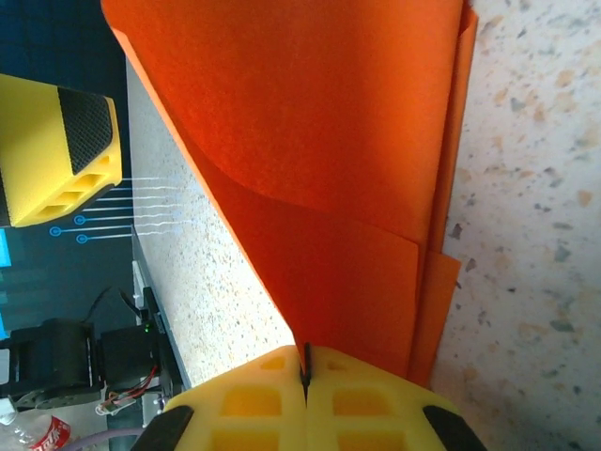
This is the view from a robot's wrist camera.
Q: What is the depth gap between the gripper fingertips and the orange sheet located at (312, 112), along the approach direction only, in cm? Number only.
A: 1.0
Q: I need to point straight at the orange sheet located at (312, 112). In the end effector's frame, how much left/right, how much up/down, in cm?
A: right: 0.1; up: 6.0
